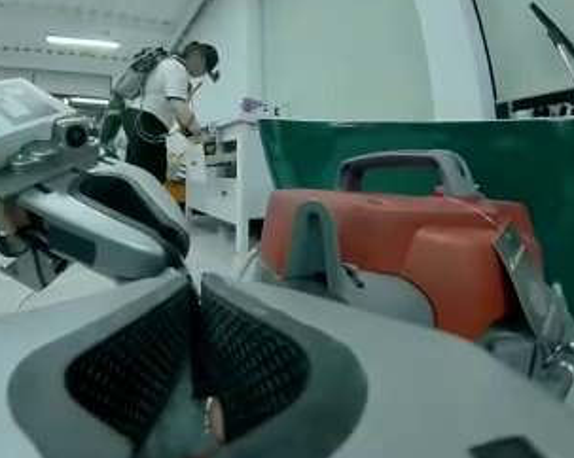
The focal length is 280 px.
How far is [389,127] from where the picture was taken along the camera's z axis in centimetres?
59.9

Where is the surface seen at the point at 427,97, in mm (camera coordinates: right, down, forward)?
(713, -580, 1300)

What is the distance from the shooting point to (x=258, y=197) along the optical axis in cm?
167.3

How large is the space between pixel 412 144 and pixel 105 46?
479.3 cm

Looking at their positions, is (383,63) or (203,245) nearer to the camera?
(383,63)

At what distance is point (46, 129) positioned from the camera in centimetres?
14.0

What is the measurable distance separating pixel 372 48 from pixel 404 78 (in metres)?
0.29

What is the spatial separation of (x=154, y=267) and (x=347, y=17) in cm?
197.3

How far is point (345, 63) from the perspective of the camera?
1627mm

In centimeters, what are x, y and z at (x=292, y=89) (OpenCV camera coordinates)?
(8.6, -103.9, 204.5)

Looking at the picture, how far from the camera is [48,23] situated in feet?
7.99

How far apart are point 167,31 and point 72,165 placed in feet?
15.68

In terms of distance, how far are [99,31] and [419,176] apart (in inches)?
186.95

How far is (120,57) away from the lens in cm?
366.9

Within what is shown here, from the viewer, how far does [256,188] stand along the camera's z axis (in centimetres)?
165.2

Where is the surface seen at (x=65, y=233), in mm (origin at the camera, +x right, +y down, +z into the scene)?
(-115, 10, 127)

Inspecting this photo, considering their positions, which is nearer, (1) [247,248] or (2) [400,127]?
(2) [400,127]

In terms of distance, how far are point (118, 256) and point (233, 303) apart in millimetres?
76

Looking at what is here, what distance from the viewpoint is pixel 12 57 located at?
2.80 meters

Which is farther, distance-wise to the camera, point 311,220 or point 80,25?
point 80,25

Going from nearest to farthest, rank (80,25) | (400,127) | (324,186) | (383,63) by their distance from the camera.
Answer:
(400,127), (324,186), (383,63), (80,25)

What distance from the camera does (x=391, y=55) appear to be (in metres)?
1.39

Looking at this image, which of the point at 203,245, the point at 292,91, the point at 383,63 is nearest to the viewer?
the point at 383,63
